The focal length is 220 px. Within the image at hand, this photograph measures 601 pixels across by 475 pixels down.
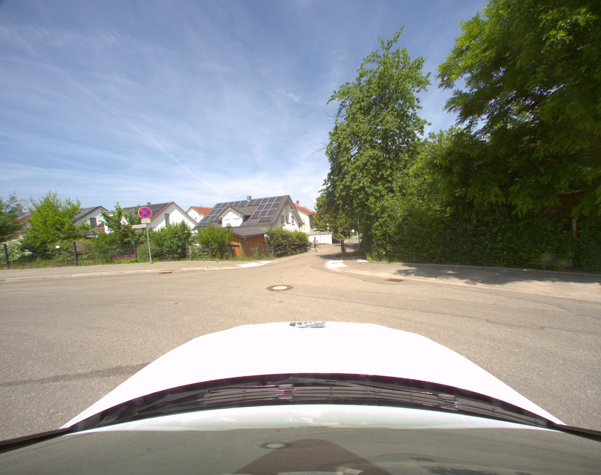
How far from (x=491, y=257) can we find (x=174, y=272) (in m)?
12.3

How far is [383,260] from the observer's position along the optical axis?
10.7 meters

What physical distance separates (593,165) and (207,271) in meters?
13.0

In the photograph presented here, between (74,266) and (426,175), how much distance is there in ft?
53.4

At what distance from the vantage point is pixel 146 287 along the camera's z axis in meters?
7.06

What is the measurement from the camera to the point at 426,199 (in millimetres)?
11367

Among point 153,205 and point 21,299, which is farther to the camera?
point 153,205

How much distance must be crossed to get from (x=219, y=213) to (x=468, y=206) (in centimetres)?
3045

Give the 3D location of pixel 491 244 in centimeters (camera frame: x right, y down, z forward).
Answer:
(647, 29, 778)

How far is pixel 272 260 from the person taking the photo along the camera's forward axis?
15.5 m

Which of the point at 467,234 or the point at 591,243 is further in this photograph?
the point at 467,234

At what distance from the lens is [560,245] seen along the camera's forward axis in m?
6.57

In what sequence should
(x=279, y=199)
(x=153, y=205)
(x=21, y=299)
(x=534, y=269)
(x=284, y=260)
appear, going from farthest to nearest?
(x=153, y=205) → (x=279, y=199) → (x=284, y=260) → (x=534, y=269) → (x=21, y=299)

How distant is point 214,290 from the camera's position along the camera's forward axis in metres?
6.55

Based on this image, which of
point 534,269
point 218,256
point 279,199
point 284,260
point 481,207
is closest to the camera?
point 534,269

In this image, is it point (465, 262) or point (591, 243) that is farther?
point (465, 262)

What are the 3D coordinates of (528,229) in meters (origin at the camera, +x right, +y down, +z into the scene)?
(7.10, -0.21, 7.13)

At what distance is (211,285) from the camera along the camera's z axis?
282 inches

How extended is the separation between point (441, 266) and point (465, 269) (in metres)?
0.80

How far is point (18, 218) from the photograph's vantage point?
14.8 metres

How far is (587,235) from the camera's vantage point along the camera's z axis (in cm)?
628

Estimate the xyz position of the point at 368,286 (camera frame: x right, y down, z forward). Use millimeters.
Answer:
(1836, 1431, 6520)

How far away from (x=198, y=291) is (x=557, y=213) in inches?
457
